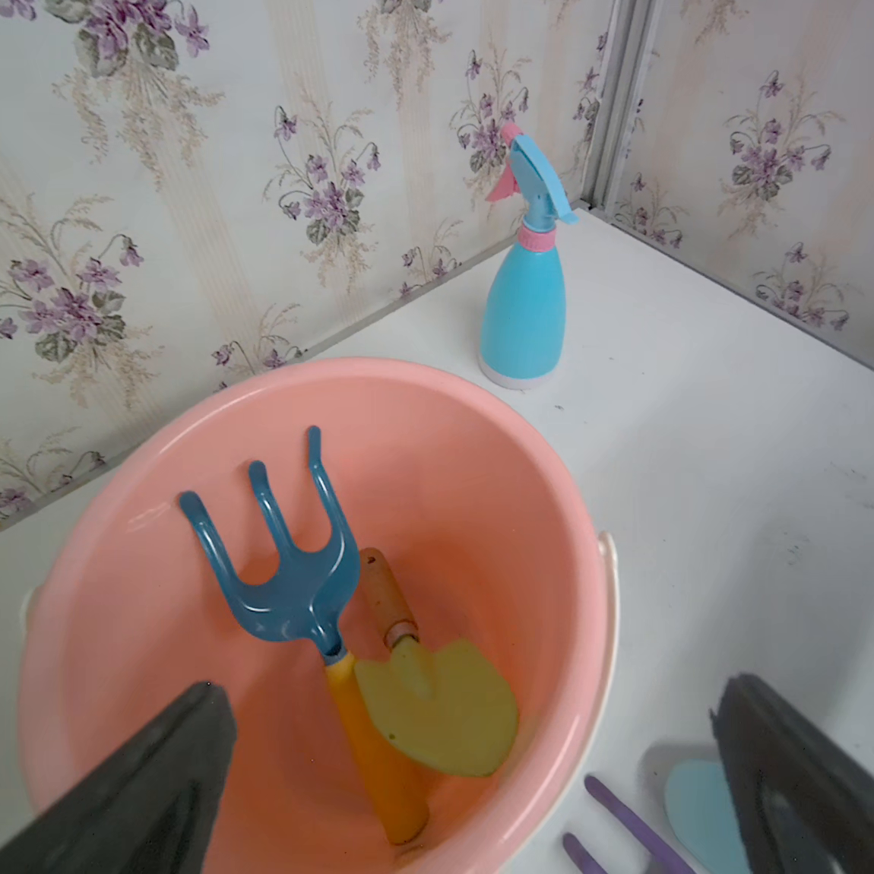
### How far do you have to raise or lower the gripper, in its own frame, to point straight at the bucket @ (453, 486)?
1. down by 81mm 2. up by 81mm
1

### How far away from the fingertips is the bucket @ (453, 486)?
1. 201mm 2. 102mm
1

